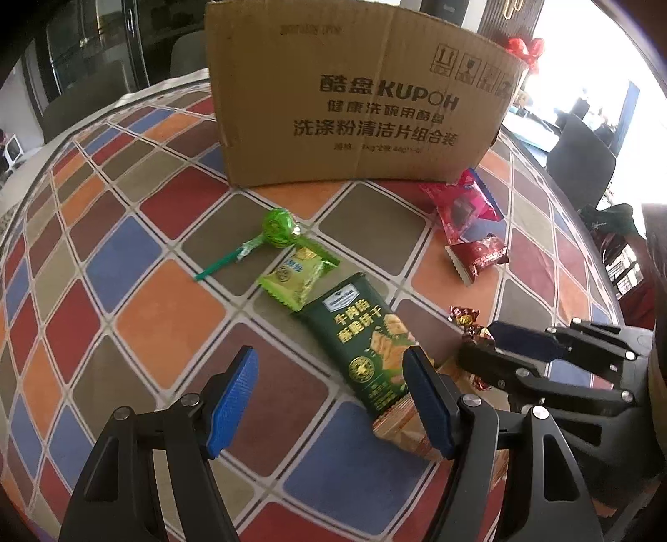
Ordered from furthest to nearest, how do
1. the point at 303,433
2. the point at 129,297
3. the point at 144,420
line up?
1. the point at 129,297
2. the point at 303,433
3. the point at 144,420

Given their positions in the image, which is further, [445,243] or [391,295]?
[445,243]

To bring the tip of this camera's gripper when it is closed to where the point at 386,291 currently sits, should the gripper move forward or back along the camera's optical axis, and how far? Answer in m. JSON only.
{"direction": "forward", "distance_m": 0.030}

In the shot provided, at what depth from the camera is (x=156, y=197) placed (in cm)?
18.1

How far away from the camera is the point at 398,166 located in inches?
7.58

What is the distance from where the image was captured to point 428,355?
144 millimetres

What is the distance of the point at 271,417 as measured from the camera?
120 mm

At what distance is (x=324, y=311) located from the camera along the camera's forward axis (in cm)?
13.8

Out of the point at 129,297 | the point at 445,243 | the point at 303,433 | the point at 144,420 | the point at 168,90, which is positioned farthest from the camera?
the point at 168,90

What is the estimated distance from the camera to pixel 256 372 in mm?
109

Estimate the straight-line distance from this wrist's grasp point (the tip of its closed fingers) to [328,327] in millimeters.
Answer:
12

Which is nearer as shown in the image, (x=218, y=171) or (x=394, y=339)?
(x=394, y=339)

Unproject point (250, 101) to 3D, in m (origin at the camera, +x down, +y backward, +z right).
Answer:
(-0.109, -0.119, -0.047)

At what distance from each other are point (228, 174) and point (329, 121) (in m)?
0.083

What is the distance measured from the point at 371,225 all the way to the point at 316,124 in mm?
83

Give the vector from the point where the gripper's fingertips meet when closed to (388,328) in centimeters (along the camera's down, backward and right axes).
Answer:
(-1.0, -0.8, 3.2)

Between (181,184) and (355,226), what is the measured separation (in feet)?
0.519

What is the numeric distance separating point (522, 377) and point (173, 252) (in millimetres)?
220

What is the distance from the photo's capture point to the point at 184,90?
30.9 cm

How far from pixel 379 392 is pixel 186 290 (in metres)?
0.132

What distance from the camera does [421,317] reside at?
0.155 metres

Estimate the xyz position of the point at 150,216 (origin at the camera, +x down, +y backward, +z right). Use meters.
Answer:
(-0.056, -0.171, -0.150)

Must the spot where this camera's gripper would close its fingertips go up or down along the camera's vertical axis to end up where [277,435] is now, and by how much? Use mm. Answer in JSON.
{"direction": "down", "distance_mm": 45}

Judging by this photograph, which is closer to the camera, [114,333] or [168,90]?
[114,333]

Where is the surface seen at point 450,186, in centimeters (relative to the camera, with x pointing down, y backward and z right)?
(-7.8, -18.0, 9.7)

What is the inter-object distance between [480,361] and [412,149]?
0.525 feet

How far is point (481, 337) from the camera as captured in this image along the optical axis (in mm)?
130
